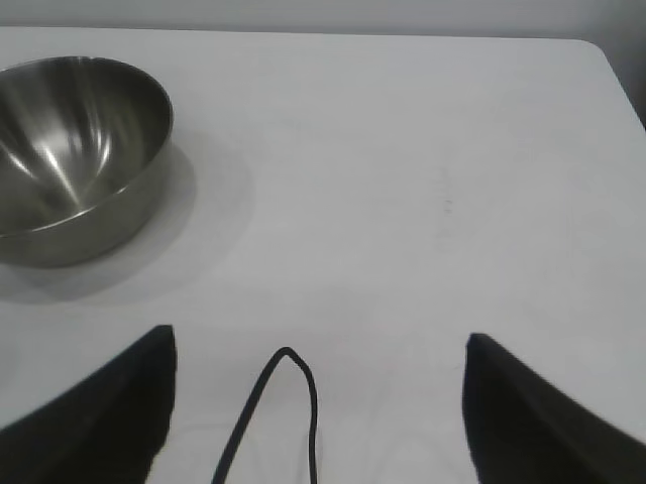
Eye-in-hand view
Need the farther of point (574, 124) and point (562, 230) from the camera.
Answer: point (574, 124)
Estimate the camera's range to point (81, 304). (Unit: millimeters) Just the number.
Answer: 390
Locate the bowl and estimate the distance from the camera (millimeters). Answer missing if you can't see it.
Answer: (76, 151), 473 millimeters
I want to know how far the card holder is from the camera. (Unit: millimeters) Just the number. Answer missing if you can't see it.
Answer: missing
